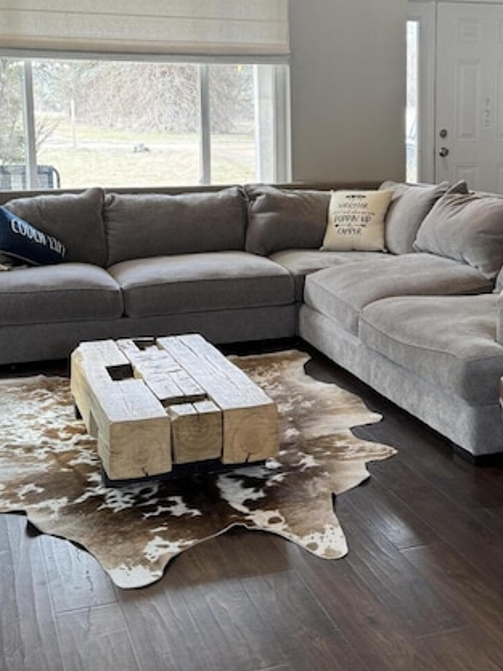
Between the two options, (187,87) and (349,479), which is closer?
(349,479)

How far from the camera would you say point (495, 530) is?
284cm

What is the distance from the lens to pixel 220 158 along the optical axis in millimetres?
6075

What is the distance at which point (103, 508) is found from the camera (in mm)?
3075

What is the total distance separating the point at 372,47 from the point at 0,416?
3.45 meters

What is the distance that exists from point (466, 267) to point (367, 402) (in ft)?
2.79

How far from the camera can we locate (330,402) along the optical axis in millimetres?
4046

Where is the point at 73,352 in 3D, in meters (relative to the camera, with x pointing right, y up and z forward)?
(-0.76, -0.06, 4.27)

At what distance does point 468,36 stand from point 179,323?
3699mm

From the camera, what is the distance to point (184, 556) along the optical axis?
9.11 ft

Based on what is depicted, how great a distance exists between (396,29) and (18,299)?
3.06 m

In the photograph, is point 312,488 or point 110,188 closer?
point 312,488

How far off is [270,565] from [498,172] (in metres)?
5.33

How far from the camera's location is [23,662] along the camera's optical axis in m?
2.31

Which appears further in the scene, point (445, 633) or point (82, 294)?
point (82, 294)

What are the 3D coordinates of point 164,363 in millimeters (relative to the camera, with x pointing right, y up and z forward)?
(-316, -99, 3631)

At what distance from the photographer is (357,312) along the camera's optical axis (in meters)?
4.11

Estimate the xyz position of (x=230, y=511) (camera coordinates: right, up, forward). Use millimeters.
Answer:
(-58, -533, 3031)

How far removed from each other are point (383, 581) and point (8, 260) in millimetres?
2984

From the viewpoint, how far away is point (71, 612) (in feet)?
8.22

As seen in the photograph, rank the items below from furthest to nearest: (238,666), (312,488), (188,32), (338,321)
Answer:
(188,32), (338,321), (312,488), (238,666)

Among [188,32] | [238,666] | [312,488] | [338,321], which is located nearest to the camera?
[238,666]

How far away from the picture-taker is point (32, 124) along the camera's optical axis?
18.7 ft
